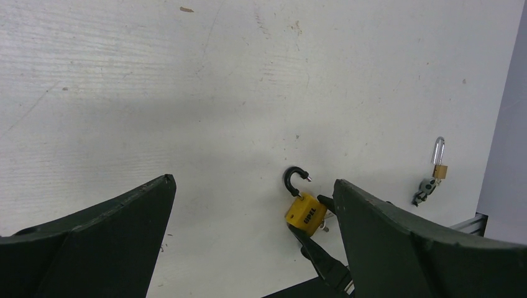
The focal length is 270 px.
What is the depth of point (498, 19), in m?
0.525
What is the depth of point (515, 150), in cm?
62.6
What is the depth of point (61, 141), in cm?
22.2
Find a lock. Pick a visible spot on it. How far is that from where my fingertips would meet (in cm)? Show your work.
Where the fingertips would meet: at (252, 182), depth: about 14.9 cm
Lock: at (440, 167), depth: about 51.7 cm
Forward = object depth - fingertip depth = 51.7 - 14.9 = 36.8 cm
Right of the fingertips: about 35.1 cm
Down from the fingertips: about 1.3 cm
Straight-line distance = sqrt(forward^2 + right^2 + down^2) = sqrt(36.8^2 + 35.1^2 + 1.3^2) = 50.9 cm
